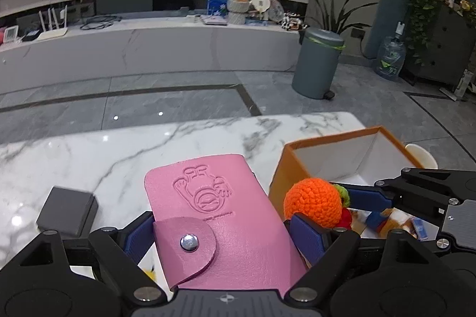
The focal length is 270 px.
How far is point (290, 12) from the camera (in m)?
1.67
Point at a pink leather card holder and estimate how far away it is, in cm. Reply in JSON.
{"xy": [212, 198], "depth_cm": 14.2}
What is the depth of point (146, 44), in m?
1.39
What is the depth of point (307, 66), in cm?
142.6
